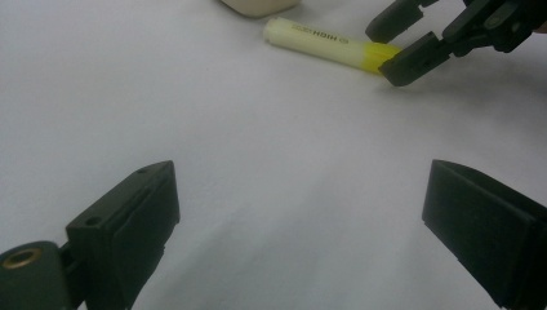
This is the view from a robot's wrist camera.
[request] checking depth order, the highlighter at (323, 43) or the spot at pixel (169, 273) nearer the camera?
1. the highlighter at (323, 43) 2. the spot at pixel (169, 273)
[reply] 2
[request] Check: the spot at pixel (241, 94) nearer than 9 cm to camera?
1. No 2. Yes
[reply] 1
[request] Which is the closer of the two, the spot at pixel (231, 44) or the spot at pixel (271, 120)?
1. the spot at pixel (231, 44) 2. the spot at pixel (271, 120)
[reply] 2
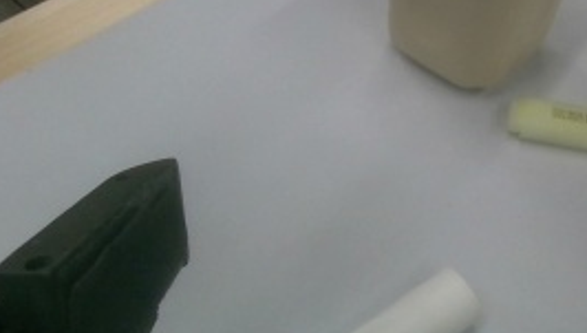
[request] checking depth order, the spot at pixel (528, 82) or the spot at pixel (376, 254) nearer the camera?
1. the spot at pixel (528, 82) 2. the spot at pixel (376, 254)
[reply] 2
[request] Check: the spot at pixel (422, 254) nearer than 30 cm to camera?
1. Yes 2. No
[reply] 1
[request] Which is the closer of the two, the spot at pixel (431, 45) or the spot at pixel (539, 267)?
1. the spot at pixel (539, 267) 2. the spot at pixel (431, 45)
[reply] 1
